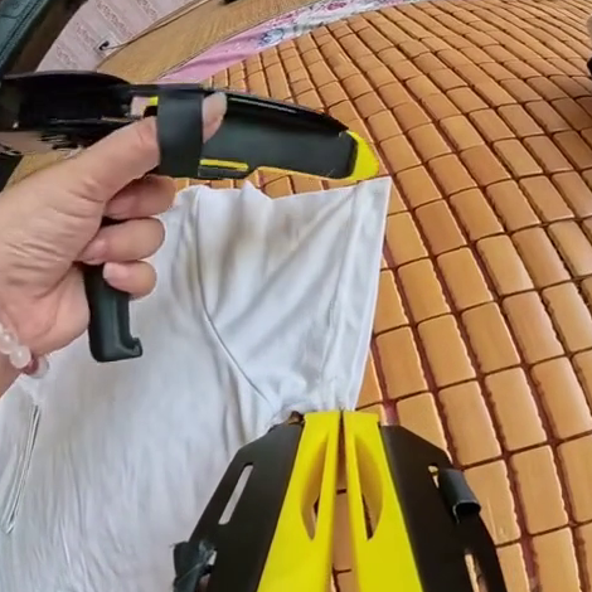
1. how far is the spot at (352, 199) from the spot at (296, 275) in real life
~6.5 cm.
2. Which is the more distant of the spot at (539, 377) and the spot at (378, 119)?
The spot at (378, 119).
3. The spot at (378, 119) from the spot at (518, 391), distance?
~24.1 cm.
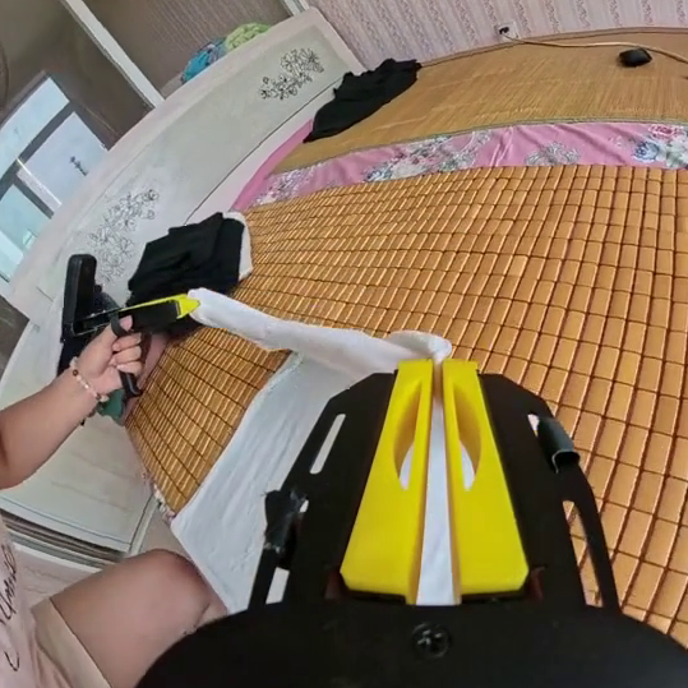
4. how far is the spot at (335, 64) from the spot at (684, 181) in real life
~182.0 cm.
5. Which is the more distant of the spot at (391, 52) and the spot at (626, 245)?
The spot at (391, 52).
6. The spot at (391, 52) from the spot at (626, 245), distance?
~180.1 cm.
